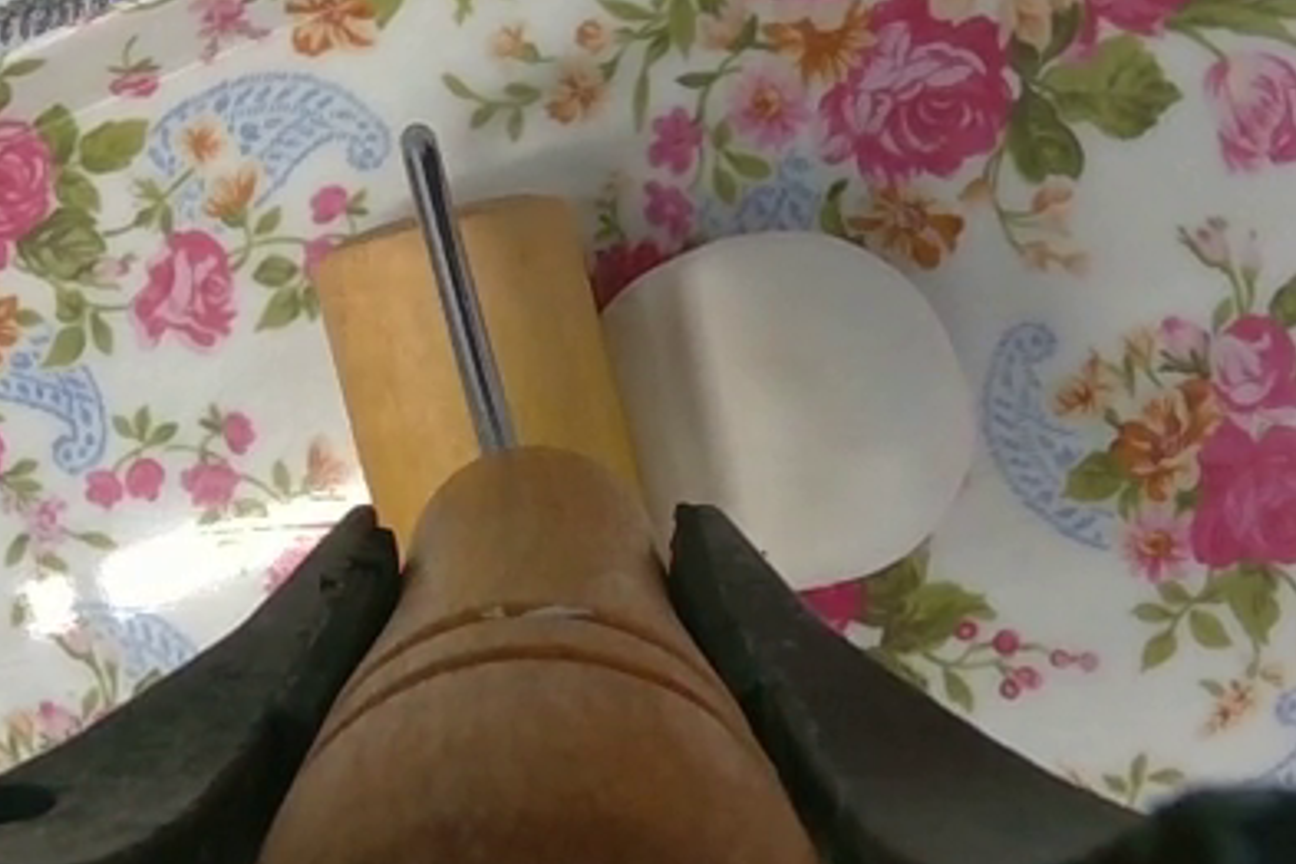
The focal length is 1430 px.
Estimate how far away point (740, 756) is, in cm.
8.1
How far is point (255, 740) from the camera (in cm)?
8.7
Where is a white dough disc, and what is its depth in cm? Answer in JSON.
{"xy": [779, 344], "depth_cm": 22.1}
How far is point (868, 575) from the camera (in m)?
0.24
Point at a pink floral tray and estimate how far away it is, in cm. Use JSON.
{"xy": [1050, 18], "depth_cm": 22.8}
